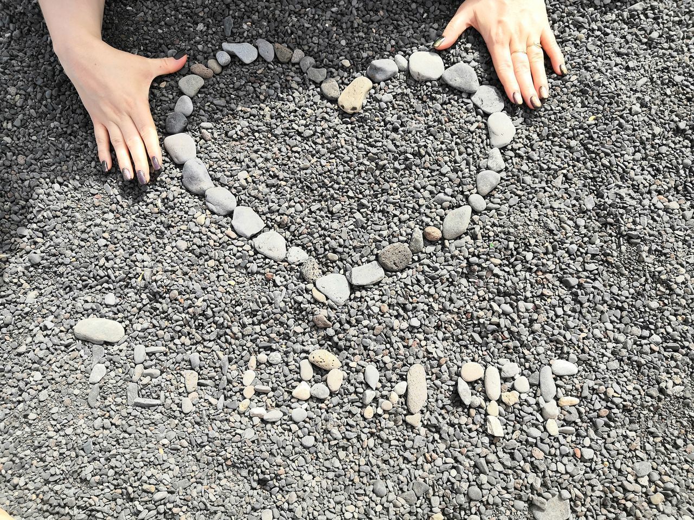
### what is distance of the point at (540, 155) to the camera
Looks like 91.4 centimeters.

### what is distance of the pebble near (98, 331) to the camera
Looks like 85.7 centimeters.

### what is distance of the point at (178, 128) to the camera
Looks like 91.1 centimeters.

